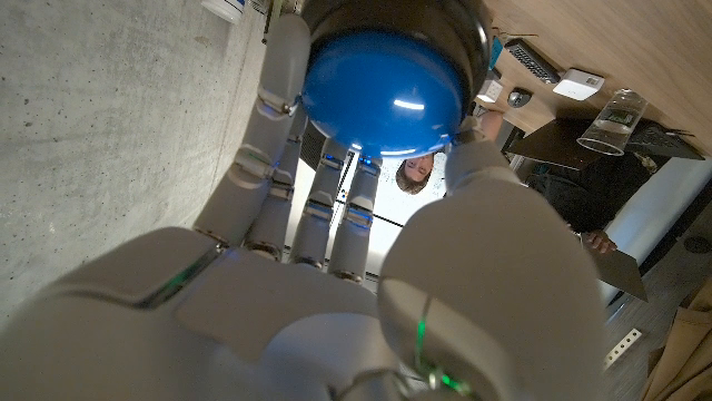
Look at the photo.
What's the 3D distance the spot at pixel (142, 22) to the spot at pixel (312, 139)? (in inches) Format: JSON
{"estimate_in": 17.5}
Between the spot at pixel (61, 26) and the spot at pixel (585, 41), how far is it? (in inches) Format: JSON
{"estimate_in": 33.7}
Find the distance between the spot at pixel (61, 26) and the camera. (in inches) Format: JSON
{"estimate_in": 15.4}
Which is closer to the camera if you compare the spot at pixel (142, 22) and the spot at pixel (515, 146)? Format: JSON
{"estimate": "spot at pixel (142, 22)"}
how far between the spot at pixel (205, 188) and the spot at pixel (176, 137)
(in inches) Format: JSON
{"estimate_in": 19.8}
